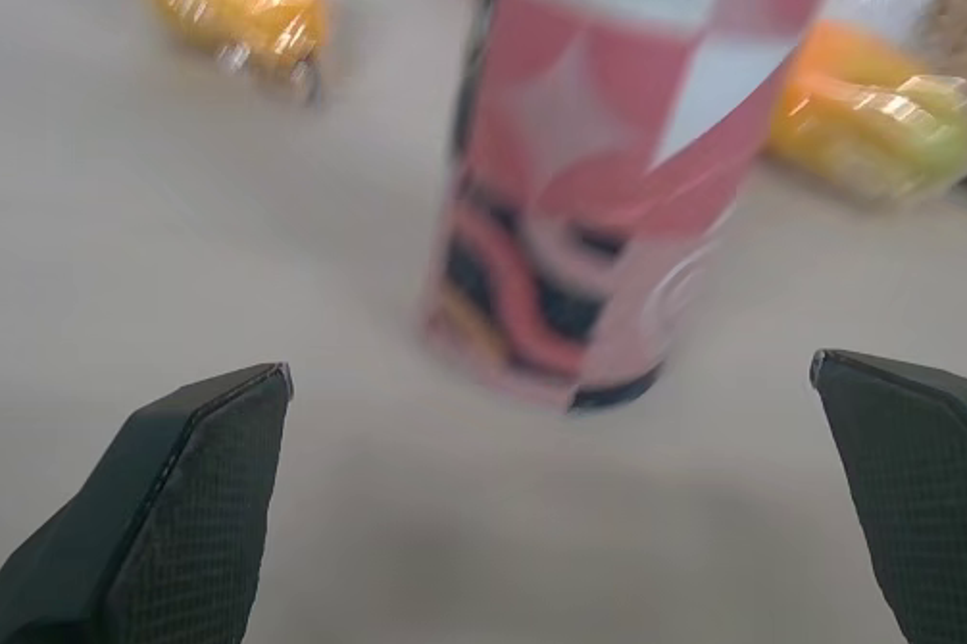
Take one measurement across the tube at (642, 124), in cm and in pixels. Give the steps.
True size ≈ 6.4 cm
Edge pixels: (467, 51), (749, 169)
Apparent size = sqrt((749 - 467)^2 + (169 - 51)^2) = 306 px
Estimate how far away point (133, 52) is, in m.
0.29
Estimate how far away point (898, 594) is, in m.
0.08
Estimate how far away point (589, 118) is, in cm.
14.2
